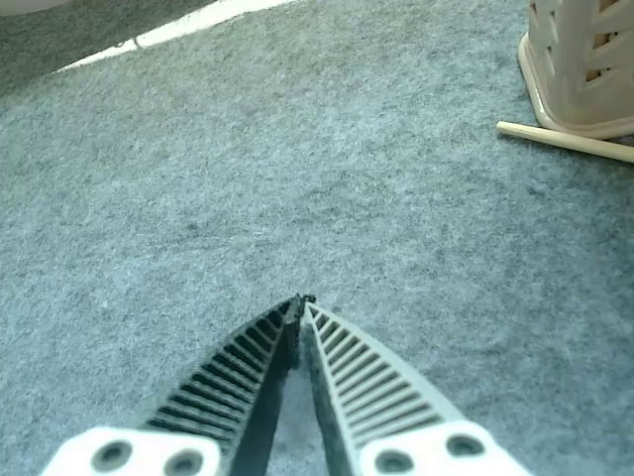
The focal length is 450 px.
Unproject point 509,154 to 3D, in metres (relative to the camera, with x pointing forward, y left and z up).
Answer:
(0.194, -0.083, 0.036)

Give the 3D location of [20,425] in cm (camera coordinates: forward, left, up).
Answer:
(22.0, 14.6, -9.2)

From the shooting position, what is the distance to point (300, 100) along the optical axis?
256 mm

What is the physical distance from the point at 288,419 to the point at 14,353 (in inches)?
6.71

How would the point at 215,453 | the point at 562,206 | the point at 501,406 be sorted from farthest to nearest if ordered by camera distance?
the point at 562,206, the point at 501,406, the point at 215,453

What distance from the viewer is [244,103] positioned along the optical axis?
274 millimetres

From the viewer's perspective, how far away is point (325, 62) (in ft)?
0.866

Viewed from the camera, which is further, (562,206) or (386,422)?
(562,206)

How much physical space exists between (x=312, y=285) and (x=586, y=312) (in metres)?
0.104

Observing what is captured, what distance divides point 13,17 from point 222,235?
1.415 ft

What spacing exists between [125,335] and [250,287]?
70 mm

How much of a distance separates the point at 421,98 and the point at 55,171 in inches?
9.87

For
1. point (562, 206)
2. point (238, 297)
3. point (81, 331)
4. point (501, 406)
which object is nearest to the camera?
point (501, 406)

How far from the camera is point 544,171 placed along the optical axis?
0.185 metres

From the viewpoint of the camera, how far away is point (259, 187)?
0.774ft

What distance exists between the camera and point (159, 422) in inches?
3.15

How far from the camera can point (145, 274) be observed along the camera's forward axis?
237 mm

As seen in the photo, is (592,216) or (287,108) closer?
(592,216)

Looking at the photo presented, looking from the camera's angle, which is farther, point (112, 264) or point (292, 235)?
point (112, 264)

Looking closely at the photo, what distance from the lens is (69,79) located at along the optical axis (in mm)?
366

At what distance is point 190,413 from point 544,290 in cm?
13.4

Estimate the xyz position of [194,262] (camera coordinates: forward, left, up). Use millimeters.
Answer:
(228, 62, -12)

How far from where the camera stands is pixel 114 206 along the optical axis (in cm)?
27.2
